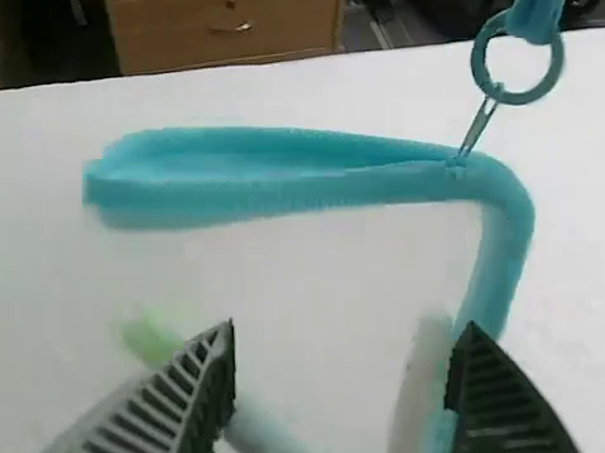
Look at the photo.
[INFO] lens-to-point column 499, row 106 distance: 48.0 centimetres
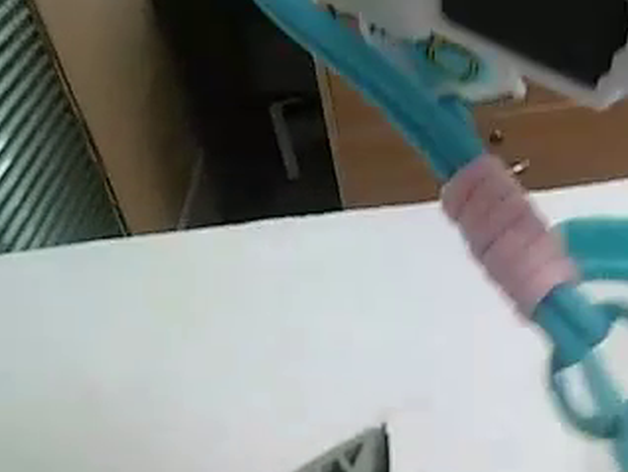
[INFO] lens-to-point column 447, row 301 distance: 52.9 centimetres
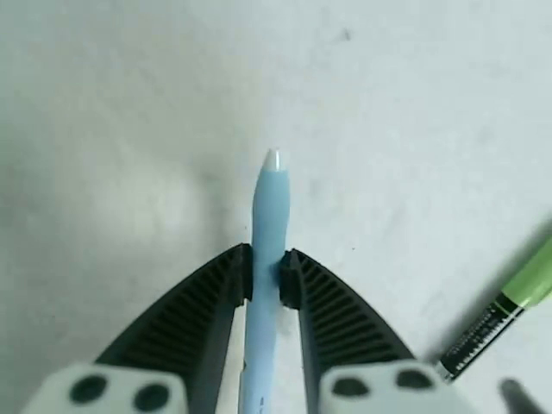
[INFO] lens-to-green pen @ column 509, row 302 distance: 16.4 centimetres
